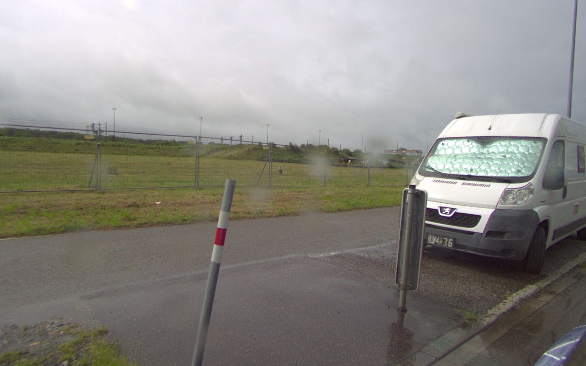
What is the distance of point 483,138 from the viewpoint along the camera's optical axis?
6418 mm

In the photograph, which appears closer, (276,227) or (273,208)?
(276,227)

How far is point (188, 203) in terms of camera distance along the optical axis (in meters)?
9.10

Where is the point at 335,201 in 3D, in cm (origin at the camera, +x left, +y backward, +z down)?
(-132, -1137, 56)

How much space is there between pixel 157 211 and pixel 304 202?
4.83 metres

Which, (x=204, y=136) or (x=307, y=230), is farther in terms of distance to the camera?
(x=204, y=136)

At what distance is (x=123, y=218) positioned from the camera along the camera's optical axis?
22.9 feet

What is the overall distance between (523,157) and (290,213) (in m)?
5.05

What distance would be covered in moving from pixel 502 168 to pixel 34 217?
820 centimetres

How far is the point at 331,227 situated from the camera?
25.6ft

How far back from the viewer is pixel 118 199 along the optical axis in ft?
28.8

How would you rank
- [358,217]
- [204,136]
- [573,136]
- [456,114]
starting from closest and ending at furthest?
[573,136]
[456,114]
[358,217]
[204,136]

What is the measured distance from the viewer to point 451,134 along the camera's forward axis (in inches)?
273

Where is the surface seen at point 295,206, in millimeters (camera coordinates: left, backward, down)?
(-50, -10134, 628)

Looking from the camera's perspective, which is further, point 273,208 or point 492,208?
point 273,208

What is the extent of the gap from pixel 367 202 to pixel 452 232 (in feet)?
19.9

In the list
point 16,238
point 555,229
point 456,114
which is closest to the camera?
point 16,238

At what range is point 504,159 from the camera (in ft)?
19.4

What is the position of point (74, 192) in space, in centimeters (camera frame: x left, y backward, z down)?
(662, -1038, 28)

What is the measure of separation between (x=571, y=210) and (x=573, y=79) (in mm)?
9779

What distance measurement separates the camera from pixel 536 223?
5.13m

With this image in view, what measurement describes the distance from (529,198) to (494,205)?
1.47ft

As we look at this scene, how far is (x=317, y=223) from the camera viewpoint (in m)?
8.13
